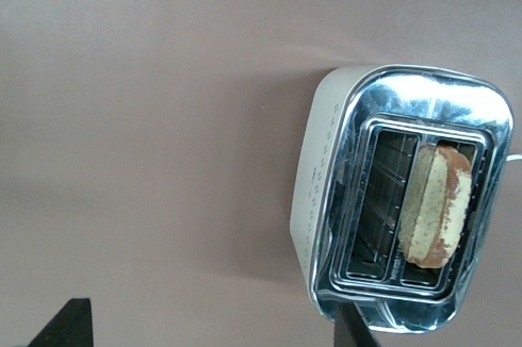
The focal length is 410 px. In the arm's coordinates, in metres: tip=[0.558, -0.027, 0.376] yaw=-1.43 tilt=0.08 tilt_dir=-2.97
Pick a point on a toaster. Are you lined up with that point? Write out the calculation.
Toaster: pixel (373, 118)
Going straight down, the gripper lands at: (232, 151)
Offset right in the image ≈ 0.122 m
Offset up in the image ≈ 0.057 m
Image right, in the arm's axes = (cos(yaw), sin(yaw)) = (cos(-1.43), sin(-1.43)) = (0.140, -0.990)
Image up, in the arm's axes = (-sin(yaw), cos(yaw)) = (0.990, 0.140)
Move = offset right * image right + offset up * image up = 0.122 * (0.140, -0.990) + 0.057 * (0.990, 0.140) = (0.074, -0.113) m
Target = tip + move = (0.558, -0.027) + (0.074, -0.113) = (0.632, -0.140) m
Length of the move = sqrt(0.074^2 + (-0.113)^2) = 0.135 m
Lined up (within 0.02 m)? 0.135 >= 0.02, so no
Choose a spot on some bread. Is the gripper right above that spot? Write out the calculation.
Bread: pixel (439, 184)
Going straight down, the gripper lands at: (232, 151)
Offset right in the image ≈ 0.174 m
Offset up in the image ≈ 0.004 m
Image right, in the arm's axes = (cos(yaw), sin(yaw)) = (cos(-1.43), sin(-1.43)) = (0.140, -0.990)
Image up, in the arm's axes = (-sin(yaw), cos(yaw)) = (0.990, 0.140)
Move = offset right * image right + offset up * image up = 0.174 * (0.140, -0.990) + 0.004 * (0.990, 0.140) = (0.028, -0.172) m
Target = tip + move = (0.558, -0.027) + (0.028, -0.172) = (0.586, -0.199) m
Length of the move = sqrt(0.028^2 + (-0.172)^2) = 0.174 m
Lined up (within 0.02 m)? 0.174 >= 0.02, so no
